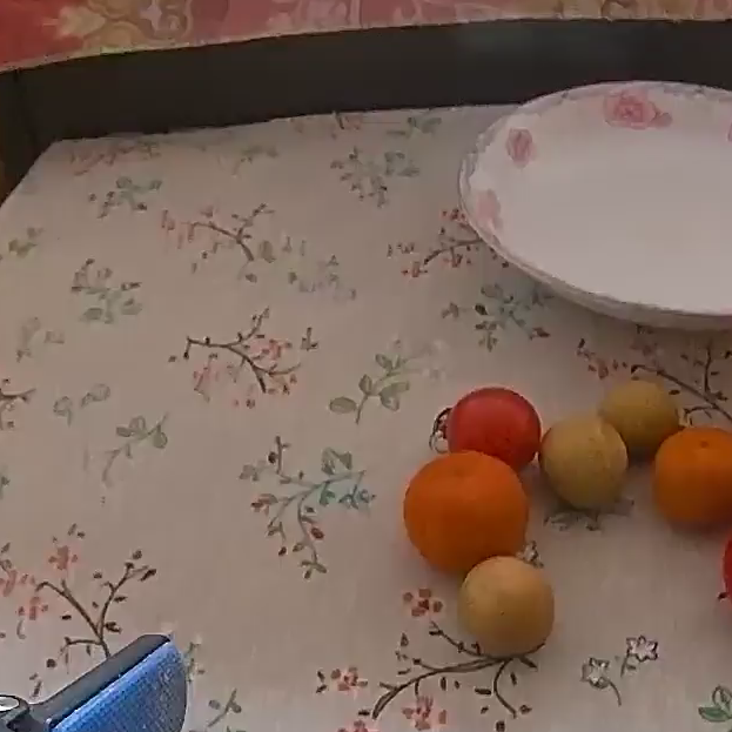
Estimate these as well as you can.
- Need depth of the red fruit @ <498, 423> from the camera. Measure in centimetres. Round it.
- 27cm
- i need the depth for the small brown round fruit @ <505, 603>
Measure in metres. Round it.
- 0.23m
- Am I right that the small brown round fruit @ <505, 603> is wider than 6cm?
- No
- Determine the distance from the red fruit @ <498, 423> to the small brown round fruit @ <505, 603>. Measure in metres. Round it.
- 0.06m
